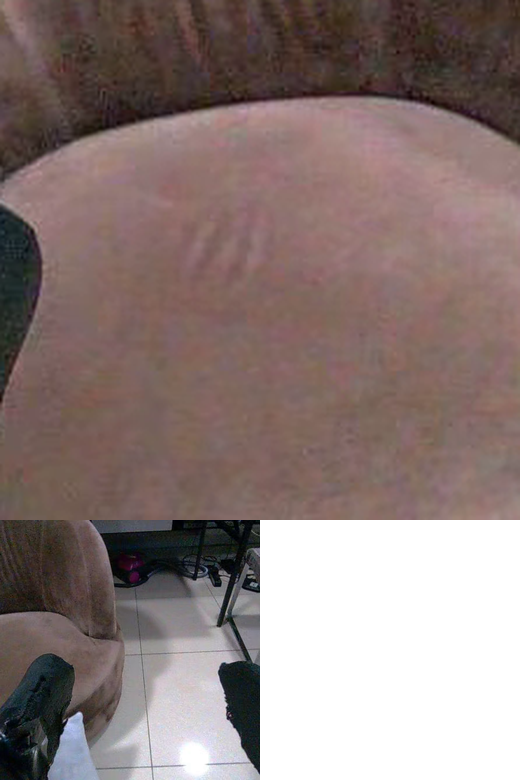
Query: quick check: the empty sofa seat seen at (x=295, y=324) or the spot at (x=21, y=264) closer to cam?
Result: The spot at (x=21, y=264)
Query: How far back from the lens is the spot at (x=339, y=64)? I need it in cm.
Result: 88.8 centimeters
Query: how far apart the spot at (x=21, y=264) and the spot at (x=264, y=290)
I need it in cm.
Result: 58.9 centimeters
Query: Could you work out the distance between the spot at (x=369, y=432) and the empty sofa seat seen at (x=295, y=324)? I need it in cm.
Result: 9.5 centimeters
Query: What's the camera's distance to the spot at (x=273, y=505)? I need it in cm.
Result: 58.3 centimeters
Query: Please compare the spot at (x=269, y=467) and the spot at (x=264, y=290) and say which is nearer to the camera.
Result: The spot at (x=269, y=467)
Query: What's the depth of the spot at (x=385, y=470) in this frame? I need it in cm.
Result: 58.9 centimeters
